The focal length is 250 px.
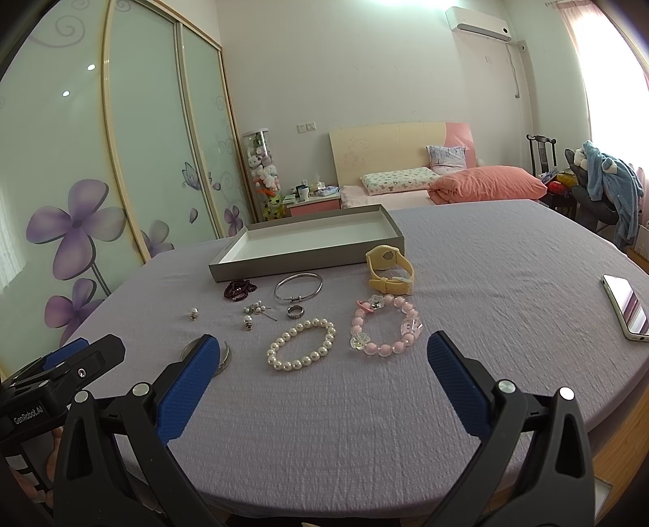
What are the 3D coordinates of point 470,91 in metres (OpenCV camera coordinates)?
(1.575, -1.845, 1.854)

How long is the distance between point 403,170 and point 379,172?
0.244 m

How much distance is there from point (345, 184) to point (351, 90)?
3.118 feet

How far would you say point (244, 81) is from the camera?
1889 millimetres

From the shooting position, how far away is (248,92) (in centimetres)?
194.6

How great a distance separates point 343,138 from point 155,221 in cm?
176.4

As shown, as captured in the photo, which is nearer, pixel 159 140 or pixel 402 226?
pixel 402 226

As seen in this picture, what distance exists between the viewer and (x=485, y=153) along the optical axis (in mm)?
2147

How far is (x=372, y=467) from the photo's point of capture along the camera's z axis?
0.125 m

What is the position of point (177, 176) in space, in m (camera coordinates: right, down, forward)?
(-0.857, -0.506, 1.226)

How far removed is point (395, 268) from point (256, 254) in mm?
277

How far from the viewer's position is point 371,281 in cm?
30.8

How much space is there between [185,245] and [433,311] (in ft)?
4.520

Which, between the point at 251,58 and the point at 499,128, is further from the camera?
the point at 499,128

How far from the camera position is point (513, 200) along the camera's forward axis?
0.547m

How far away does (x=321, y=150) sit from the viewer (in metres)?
2.221

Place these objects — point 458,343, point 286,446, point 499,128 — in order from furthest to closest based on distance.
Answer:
point 499,128 > point 458,343 > point 286,446

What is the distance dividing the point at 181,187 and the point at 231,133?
3.605ft

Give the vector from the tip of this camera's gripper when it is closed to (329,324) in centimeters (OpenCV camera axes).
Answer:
(0.6, 2.9, 13.3)

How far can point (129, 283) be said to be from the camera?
499mm

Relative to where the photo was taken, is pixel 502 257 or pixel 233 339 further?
pixel 502 257

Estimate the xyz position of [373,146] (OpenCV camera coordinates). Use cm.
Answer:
(46.5, -108.7, 213.4)

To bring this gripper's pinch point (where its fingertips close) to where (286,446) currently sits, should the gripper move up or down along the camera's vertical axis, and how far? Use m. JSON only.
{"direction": "down", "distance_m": 0.101}

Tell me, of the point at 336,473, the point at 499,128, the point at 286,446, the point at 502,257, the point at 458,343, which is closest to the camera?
the point at 336,473

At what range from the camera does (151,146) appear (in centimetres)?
97.4

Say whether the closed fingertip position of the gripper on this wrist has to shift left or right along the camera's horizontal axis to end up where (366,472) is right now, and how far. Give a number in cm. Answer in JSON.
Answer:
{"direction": "right", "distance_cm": 2.8}

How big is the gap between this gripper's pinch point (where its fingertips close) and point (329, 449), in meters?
0.099
